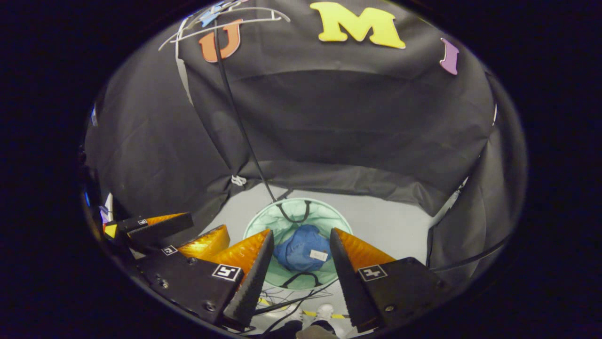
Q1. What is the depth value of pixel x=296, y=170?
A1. Close to 967 mm.

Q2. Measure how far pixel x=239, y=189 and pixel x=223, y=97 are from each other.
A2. That's roughly 711 mm.

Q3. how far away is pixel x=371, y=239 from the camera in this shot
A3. I'd estimate 790 mm.

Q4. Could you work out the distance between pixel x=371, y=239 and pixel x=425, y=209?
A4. About 531 mm, straight-line.

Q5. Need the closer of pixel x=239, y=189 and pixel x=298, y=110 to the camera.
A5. Pixel x=298, y=110 is closest.

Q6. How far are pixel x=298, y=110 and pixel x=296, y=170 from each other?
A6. Somewhere around 454 mm.

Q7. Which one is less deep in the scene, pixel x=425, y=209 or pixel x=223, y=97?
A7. I'd say pixel x=223, y=97.

